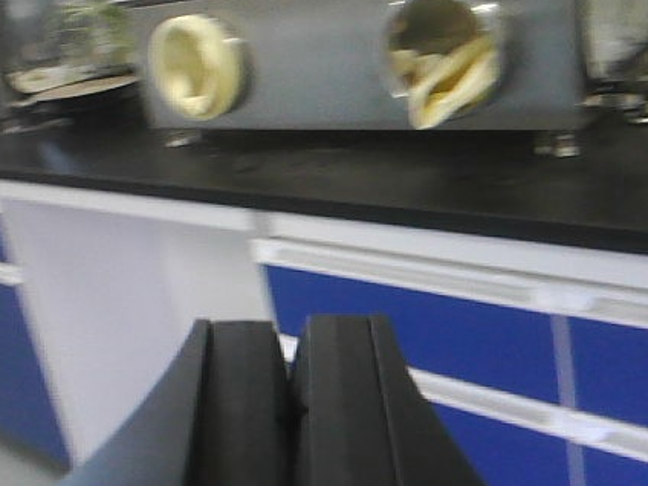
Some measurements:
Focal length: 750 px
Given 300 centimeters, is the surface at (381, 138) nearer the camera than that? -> yep
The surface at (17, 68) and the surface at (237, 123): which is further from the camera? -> the surface at (17, 68)
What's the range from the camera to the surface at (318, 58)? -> 94.8 centimeters
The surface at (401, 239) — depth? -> 80.1 centimeters
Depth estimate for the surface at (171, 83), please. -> 108.4 centimeters
